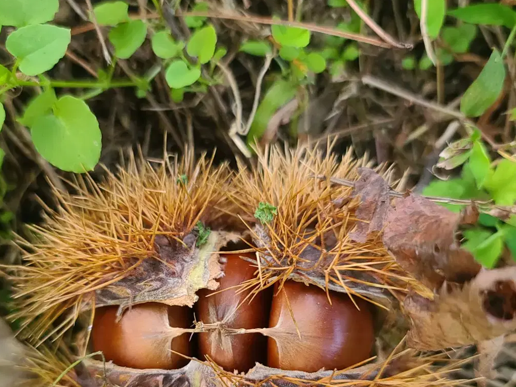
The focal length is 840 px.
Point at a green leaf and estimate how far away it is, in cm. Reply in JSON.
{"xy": [68, 135], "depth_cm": 20.0}
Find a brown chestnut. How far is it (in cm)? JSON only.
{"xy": [233, 316], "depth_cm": 19.7}
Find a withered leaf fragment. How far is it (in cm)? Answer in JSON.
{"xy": [415, 232], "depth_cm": 18.7}
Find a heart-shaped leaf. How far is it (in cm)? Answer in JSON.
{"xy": [38, 46], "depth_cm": 18.9}
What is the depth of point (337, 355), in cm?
19.7
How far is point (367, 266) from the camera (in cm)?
19.3
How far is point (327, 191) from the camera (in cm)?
19.7
